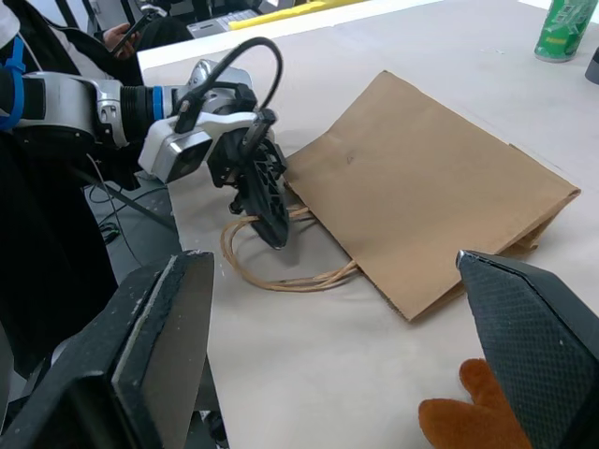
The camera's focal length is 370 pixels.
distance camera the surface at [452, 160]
roughly 29.1cm
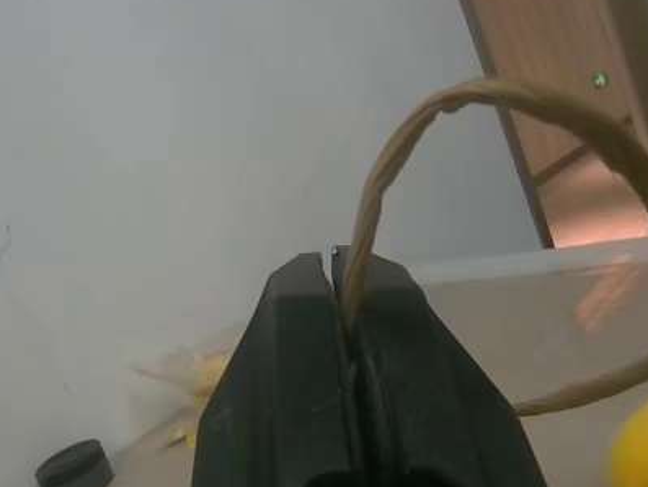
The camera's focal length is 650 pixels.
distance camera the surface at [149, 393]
roughly 70.9cm
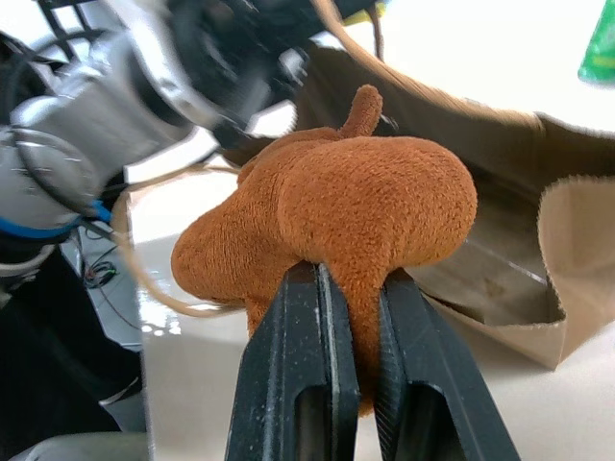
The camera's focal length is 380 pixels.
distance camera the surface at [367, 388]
roughly 6.9cm
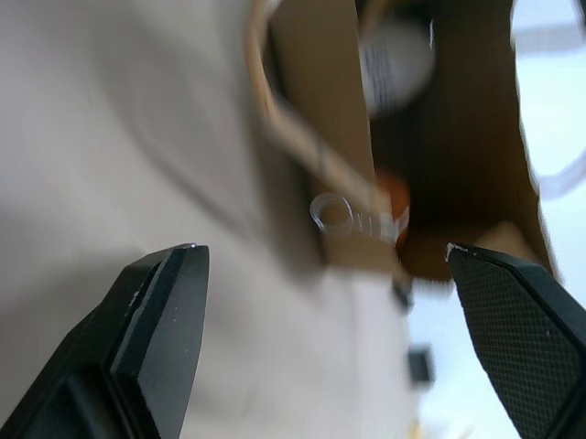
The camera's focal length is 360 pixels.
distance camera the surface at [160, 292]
roughly 6.9cm
